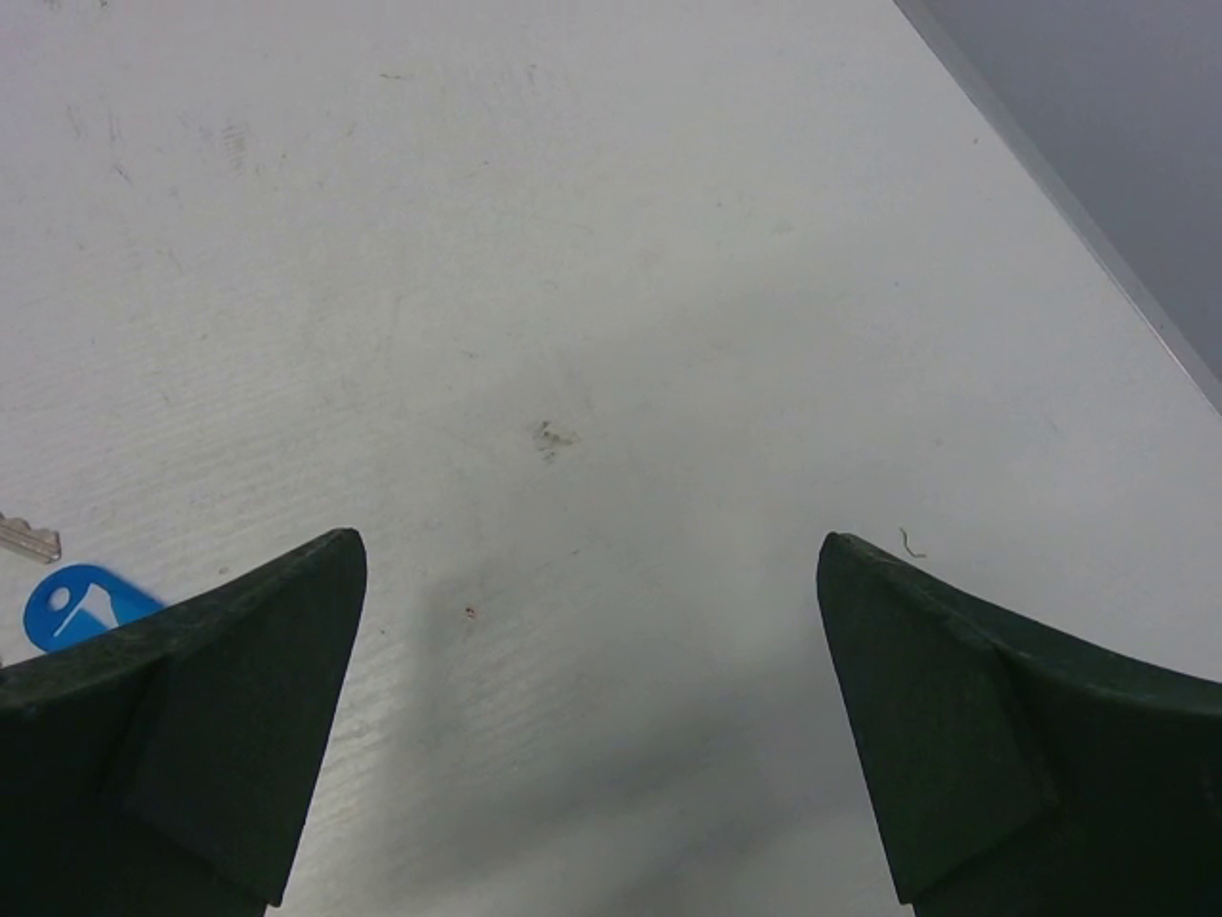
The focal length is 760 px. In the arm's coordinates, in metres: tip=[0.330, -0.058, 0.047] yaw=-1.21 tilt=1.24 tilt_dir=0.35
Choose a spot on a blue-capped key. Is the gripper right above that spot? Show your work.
Blue-capped key: pixel (83, 600)
Spot straight below the gripper: (588, 598)
Error right in the image ≈ -0.127 m
Error up in the image ≈ -0.002 m
Image right, in the arm's axes = (cos(yaw), sin(yaw)) = (cos(-1.21), sin(-1.21)) = (0.353, -0.936)
Image up, in the arm's axes = (-sin(yaw), cos(yaw)) = (0.936, 0.353)
Move = error right × image right + error up × image up = -0.127 × (0.353, -0.936) + (-0.002) × (0.936, 0.353) = (-0.047, 0.118) m
New position = tip + move = (0.330, -0.058) + (-0.047, 0.118) = (0.283, 0.060) m
Length of the move = √((-0.047)² + 0.118²) = 0.127 m
Lined up (within 0.02 m)? 0.127 ≥ 0.02, so no
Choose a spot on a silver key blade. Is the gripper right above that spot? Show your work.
Silver key blade: pixel (31, 543)
Spot straight below the gripper: (588, 598)
Error right in the image ≈ -0.144 m
Error up in the image ≈ 0.013 m
Image right, in the arm's axes = (cos(yaw), sin(yaw)) = (cos(-1.21), sin(-1.21)) = (0.353, -0.936)
Image up, in the arm's axes = (-sin(yaw), cos(yaw)) = (0.936, 0.353)
Move = error right × image right + error up × image up = -0.144 × (0.353, -0.936) + 0.013 × (0.936, 0.353) = (-0.039, 0.139) m
New position = tip + move = (0.330, -0.058) + (-0.039, 0.139) = (0.291, 0.081) m
Length of the move = √((-0.039)² + 0.139²) = 0.144 m
Lined up (within 0.02 m)? 0.144 ≥ 0.02, so no
